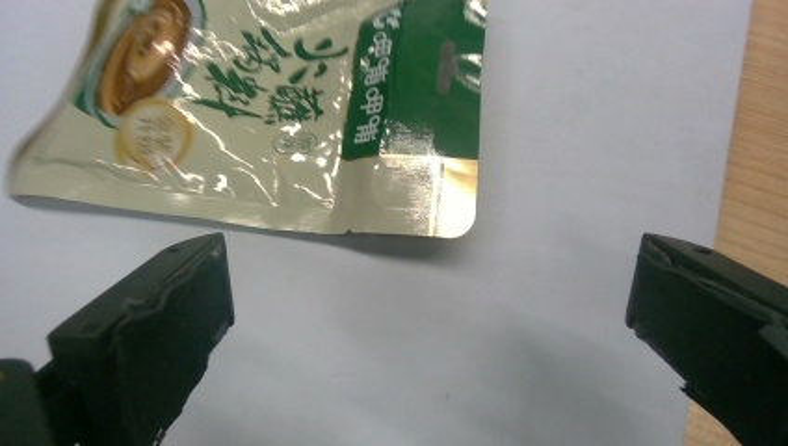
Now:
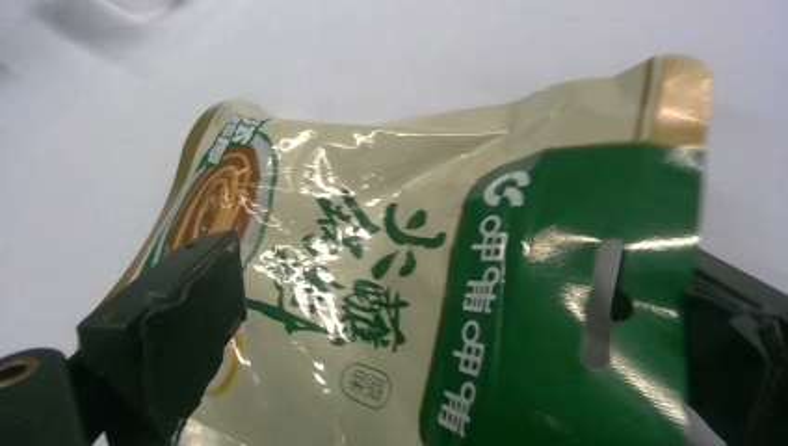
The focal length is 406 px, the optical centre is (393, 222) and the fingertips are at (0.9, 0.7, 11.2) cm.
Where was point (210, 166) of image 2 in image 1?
[136, 13]
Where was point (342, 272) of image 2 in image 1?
[266, 80]
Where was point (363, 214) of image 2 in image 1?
[277, 45]
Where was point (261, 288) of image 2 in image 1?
[203, 90]
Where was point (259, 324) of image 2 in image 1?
[204, 113]
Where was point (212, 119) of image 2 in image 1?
out of view
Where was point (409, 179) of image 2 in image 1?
[309, 24]
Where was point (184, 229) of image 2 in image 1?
[121, 56]
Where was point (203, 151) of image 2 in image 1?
[125, 1]
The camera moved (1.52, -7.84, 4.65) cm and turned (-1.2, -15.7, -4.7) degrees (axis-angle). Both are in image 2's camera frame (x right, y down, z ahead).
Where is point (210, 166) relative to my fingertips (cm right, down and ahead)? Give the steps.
Same point in image 1: (136, 13)
Lens distortion: small
Corrected for the turn = (136, 13) rotated by (1.2, 15.7, 4.7) degrees = (285, 13)
Disparity in y = 13 - 166 = -153 px
Pixels from centre = 13 - 222 = -209 px
Depth = (focal length · move down - pixels from centre · move ahead) / disparity = (406 · (-7.84) - (-209) · 4.65) / (-153) = (-3183.04 - (-971.85)) / (-153) = -2211.19 / (-153) = 14.5 cm
Right of the camera = (x - centre x) · depth / focal length = (210 - 393) · 14.5 / 406 = -6.5 cm
Down from the camera = (y - centre y) · depth / focal length = (166 - 222) · 14.5 / 406 = -2.0 cm
From the fingertips = (right, down, depth) - fingertips = (-6.5, -2.0, 14.5) - (0.9, 0.7, 11.2) = (-7.4, -2.7, 3.3) cm
If I closed now, would that point be between the fingertips? no
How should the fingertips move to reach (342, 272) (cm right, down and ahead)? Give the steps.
Same point in image 1: (266, 80)
Lens distortion: small
Corrected for the turn = (266, 80) rotated by (1.2, 15.7, 4.7) degrees = (392, 71)
Disparity in y = 71 - 272 = -201 px
Pixels from centre = 71 - 222 = -151 px
Depth = (focal length · move down - pixels from centre · move ahead) / disparity = (406 · (-7.84) - (-151) · 4.65) / (-201) = (-3183.04 - (-702.15)) / (-201) = -2480.89 / (-201) = 12.3 cm
Right of the camera = (x - centre x) · depth / focal length = (342 - 393) · 12.3 / 406 = -1.5 cm
Down from the camera = (y - centre y) · depth / focal length = (272 - 222) · 12.3 / 406 = 1.5 cm
From the fingertips = (right, down, depth) - fingertips = (-1.5, 1.5, 12.3) - (0.9, 0.7, 11.2) = (-2.4, 0.8, 1.1) cm
If I closed now, would that point be between the fingertips? maybe
